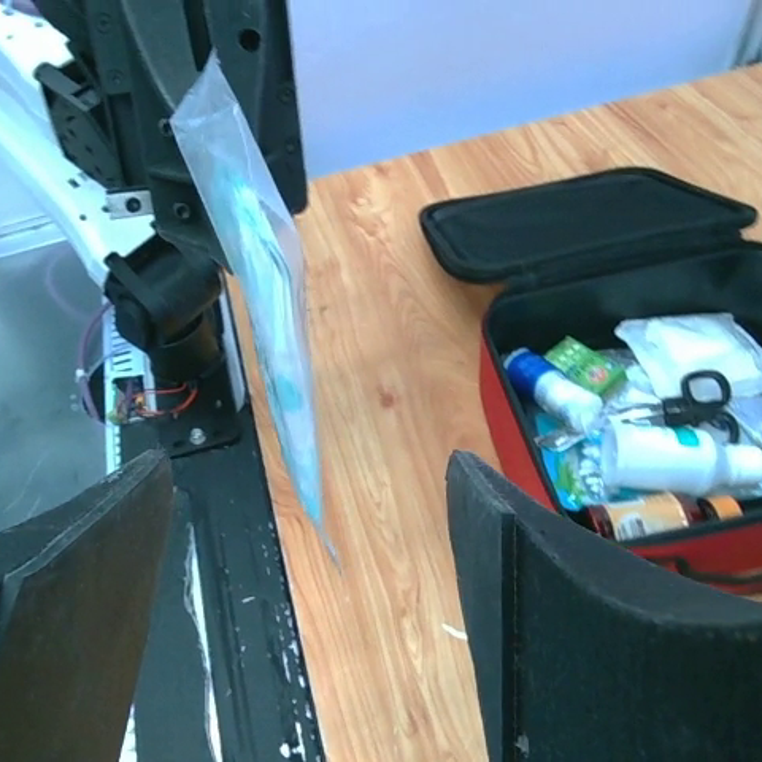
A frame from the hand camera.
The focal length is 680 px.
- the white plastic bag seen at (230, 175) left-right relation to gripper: Left.
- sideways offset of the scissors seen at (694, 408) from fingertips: Right: 10.5 inches.
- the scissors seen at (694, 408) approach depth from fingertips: 8.7 inches.
